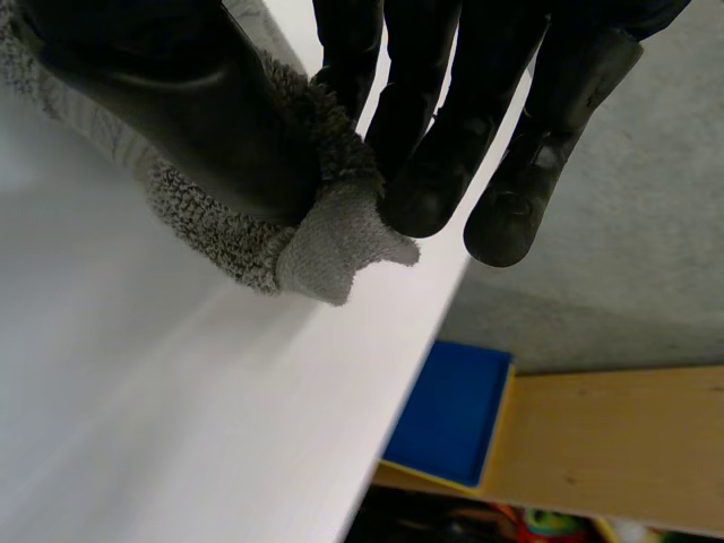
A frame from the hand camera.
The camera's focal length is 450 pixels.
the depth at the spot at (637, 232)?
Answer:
roughly 26.8 inches
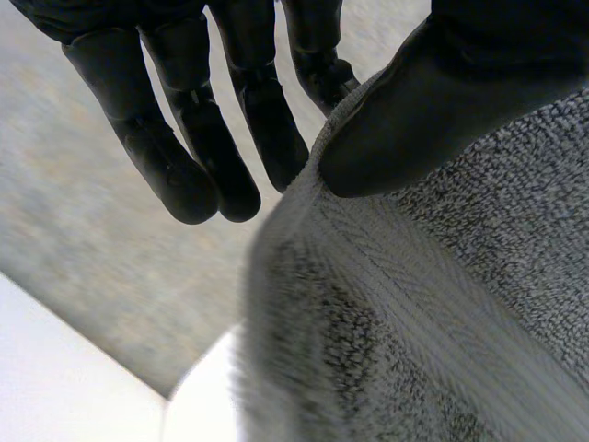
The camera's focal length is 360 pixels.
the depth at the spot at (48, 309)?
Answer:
roughly 23.4 inches
